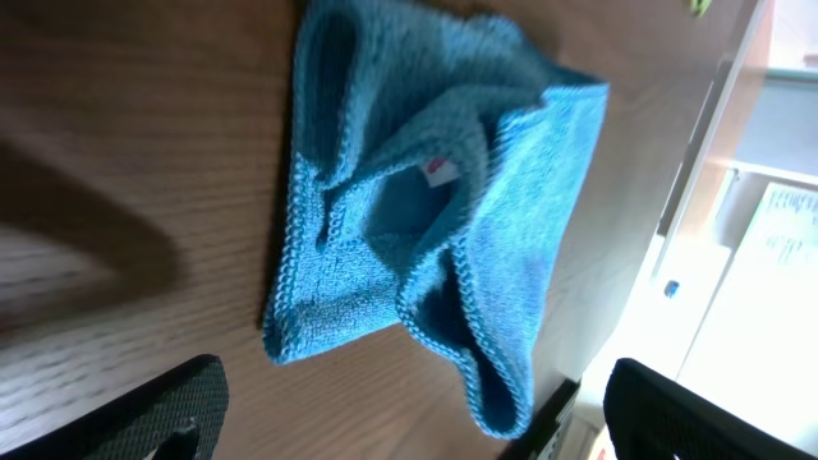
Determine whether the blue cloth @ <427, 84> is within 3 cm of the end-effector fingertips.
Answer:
No
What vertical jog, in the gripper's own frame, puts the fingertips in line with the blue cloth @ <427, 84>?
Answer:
Up 5.8 cm
